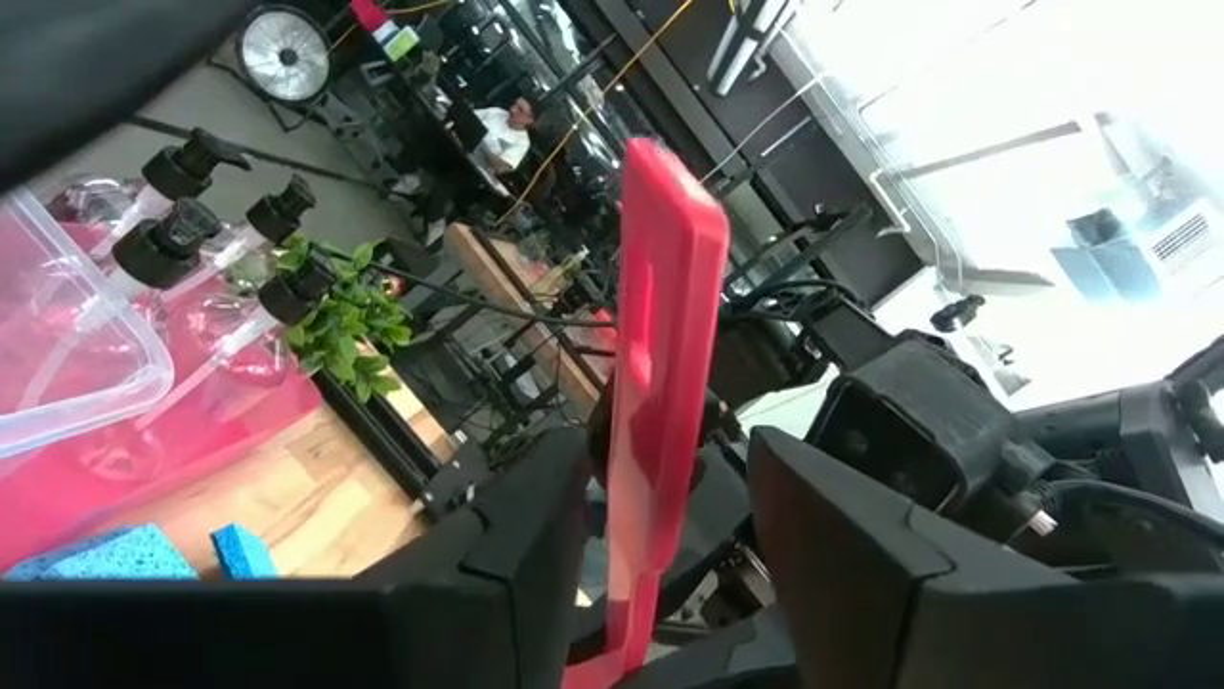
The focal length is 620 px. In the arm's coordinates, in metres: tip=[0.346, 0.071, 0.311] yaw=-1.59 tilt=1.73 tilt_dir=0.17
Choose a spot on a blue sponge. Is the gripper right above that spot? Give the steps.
Blue sponge: pixel (240, 548)
Spot straight below the gripper: (639, 487)
Error right in the picture ~ -0.067 m
Error up in the picture ~ 0.263 m, after correcting for the viewing angle (in raw pixels, the point is below the landing spot)
Picture right, in the arm's axes = (cos(yaw), sin(yaw)) = (cos(-1.59), sin(-1.59)) = (-0.019, -1.000)
Picture up, in the arm's axes = (-sin(yaw), cos(yaw)) = (1.000, -0.019)
Move = error right * picture right + error up * picture up = -0.067 * (-0.019, -1.000) + 0.263 * (1.000, -0.019) = (0.264, 0.062) m
Target = tip + move = (0.346, 0.071) + (0.264, 0.062) = (0.610, 0.133) m
Distance to move = sqrt(0.264**2 + 0.062**2) = 0.271 m
Lined up (within 0.02 m)? 0.271 >= 0.02, so no
